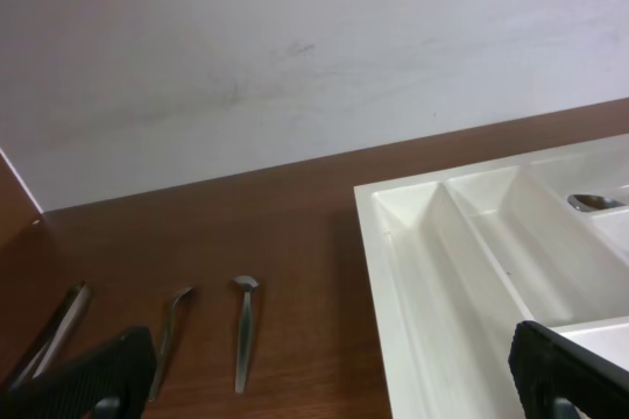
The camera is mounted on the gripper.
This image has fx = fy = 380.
<question>Starting at the slim metal utensil at pixel x=247, y=283 in the picture, which direction, right or left, leads horizontally to the spoon at pixel x=594, y=199?</question>
<answer>right</answer>
<question>From which side should air be blown at the spoon at pixel x=594, y=199 to move it toward the photo's middle, right or left?</question>
<answer>right</answer>
<question>If the items were listed from top to bottom as they appear in the image, would the slim metal utensil at pixel x=247, y=283 come after the spoon at pixel x=594, y=199?</question>
<answer>yes</answer>
